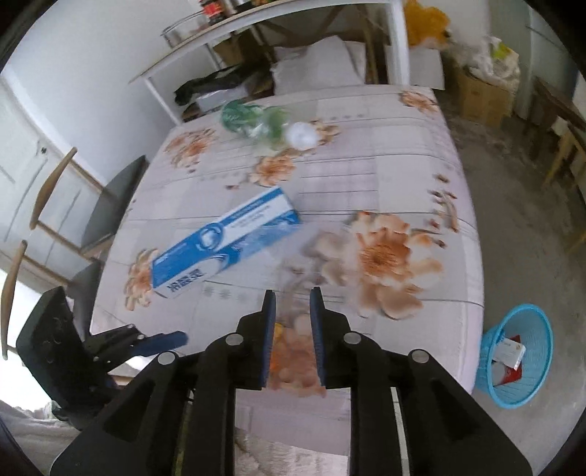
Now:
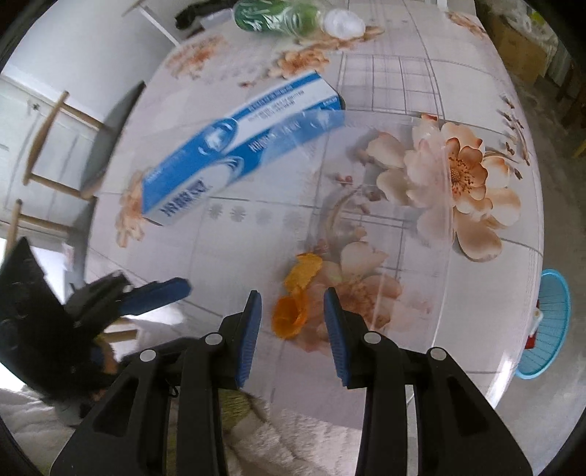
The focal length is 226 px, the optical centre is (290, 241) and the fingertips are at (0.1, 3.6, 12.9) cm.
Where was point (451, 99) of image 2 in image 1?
[387, 191]
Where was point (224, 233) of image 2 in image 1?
[215, 307]
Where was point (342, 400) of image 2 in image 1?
[309, 430]
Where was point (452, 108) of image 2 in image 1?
[386, 200]
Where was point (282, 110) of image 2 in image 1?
[255, 220]
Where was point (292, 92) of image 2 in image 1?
[262, 206]
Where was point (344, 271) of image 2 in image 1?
[298, 333]
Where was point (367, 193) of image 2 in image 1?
[313, 279]
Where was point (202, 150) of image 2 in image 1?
[199, 246]
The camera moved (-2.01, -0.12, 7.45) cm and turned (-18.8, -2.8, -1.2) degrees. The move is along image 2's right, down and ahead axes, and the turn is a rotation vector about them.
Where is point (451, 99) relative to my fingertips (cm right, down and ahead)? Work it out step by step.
In image 1: (387, 191)
Lens distortion: too large to triangulate
Depth: about 13.6 cm
Right of the camera: about 14.8 cm
Down from the camera: about -13.1 cm
Offset = (right, down, depth) - fingertips = (14.8, -13.1, 13.6) - (0.1, 3.6, 12.9) = (14.7, -16.7, 0.7) cm
Between the fingers? no
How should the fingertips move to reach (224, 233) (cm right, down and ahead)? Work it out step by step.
In image 1: (215, 307)
Lens distortion: small
Without the rotation = (215, 307) rotated by (18.8, 2.8, 1.2) degrees = (229, 229)
Shift in x = 229 - 224 = 5 px, too small to triangulate
Depth: about 18.4 cm
Right of the camera: about -5.6 cm
Down from the camera: about -0.7 cm
Offset = (right, down, depth) - fingertips = (-5.6, -0.7, 18.4) - (0.1, 3.6, 12.9) = (-5.7, -4.3, 5.5) cm
Between the fingers? no
